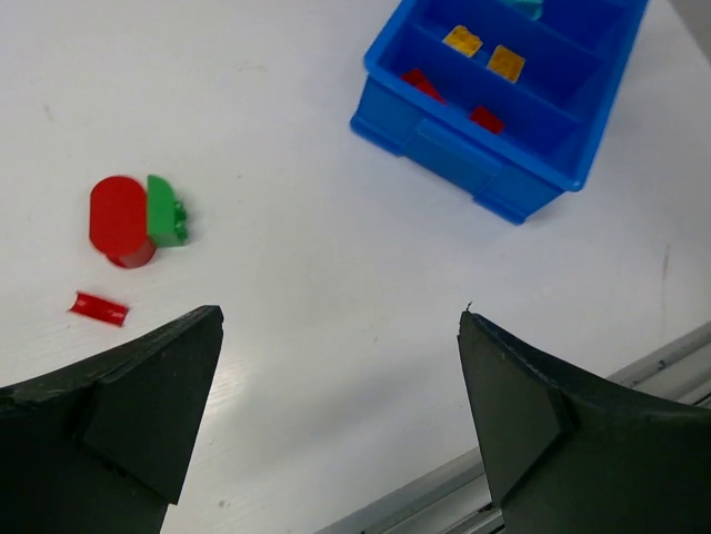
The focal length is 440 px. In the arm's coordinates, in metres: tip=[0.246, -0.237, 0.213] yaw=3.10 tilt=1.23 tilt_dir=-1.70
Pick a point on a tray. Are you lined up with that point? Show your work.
Tray: at (444, 145)
Spot straight below the gripper: (287, 377)
Offset right in the image ≈ 0.109 m
Offset up in the image ≈ 0.179 m
Image right, in the arm's axes = (cos(yaw), sin(yaw)) = (cos(3.10), sin(3.10)) = (-0.999, 0.042)
Image up, in the arm's axes = (-sin(yaw), cos(yaw)) = (-0.042, -0.999)
Move = offset right × image right + offset up × image up = 0.109 × (-0.999, 0.042) + 0.179 × (-0.042, -0.999) = (-0.116, -0.174) m
Target = tip + move = (0.246, -0.237) + (-0.116, -0.174) = (0.130, -0.411) m
Distance to move = √((-0.116)² + (-0.174)²) = 0.209 m
Lined up (within 0.02 m)? 0.209 ≥ 0.02, so no
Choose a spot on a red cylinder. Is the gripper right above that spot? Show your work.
Red cylinder: at (119, 218)
Spot straight below the gripper: (287, 377)
Offset right in the image ≈ -0.128 m
Offset up in the image ≈ 0.103 m
Image right, in the arm's axes = (cos(yaw), sin(yaw)) = (cos(3.10), sin(3.10)) = (-0.999, 0.042)
Image up, in the arm's axes = (-sin(yaw), cos(yaw)) = (-0.042, -0.999)
Move = offset right × image right + offset up × image up = -0.128 × (-0.999, 0.042) + 0.103 × (-0.042, -0.999) = (0.124, -0.108) m
Target = tip + move = (0.246, -0.237) + (0.124, -0.108) = (0.370, -0.345) m
Distance to move = √(0.124² + (-0.108)²) = 0.164 m
Lined up (within 0.02 m)? 0.164 ≥ 0.02, so no
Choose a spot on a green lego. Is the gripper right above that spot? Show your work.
Green lego: at (166, 211)
Spot straight below the gripper: (287, 377)
Offset right in the image ≈ -0.098 m
Offset up in the image ≈ 0.111 m
Image right, in the arm's axes = (cos(yaw), sin(yaw)) = (cos(3.10), sin(3.10)) = (-0.999, 0.042)
Image up, in the arm's axes = (-sin(yaw), cos(yaw)) = (-0.042, -0.999)
Move = offset right × image right + offset up × image up = -0.098 × (-0.999, 0.042) + 0.111 × (-0.042, -0.999) = (0.093, -0.115) m
Target = tip + move = (0.246, -0.237) + (0.093, -0.115) = (0.339, -0.352) m
Distance to move = √(0.093² + (-0.115)²) = 0.148 m
Lined up (within 0.02 m)? 0.148 ≥ 0.02, so no
